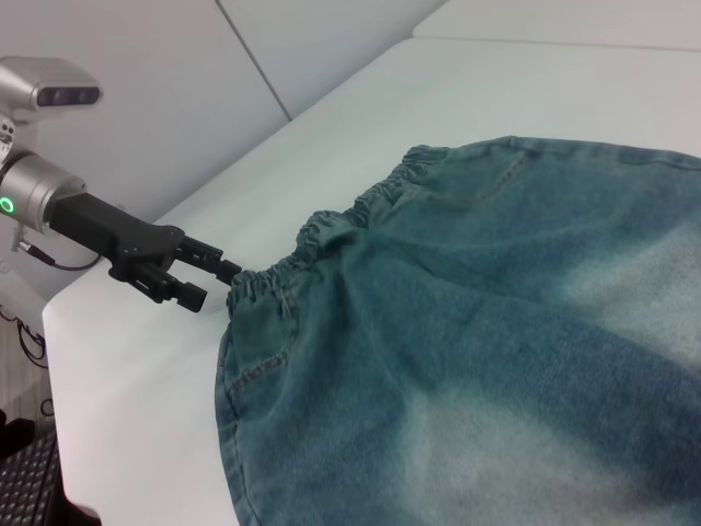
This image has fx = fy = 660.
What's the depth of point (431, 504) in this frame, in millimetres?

About 347mm

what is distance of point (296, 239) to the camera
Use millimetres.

About 606mm

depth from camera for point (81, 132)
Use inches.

About 31.7in

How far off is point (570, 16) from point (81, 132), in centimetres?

About 57.5cm

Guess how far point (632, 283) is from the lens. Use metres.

About 0.394m

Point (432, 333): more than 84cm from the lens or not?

No

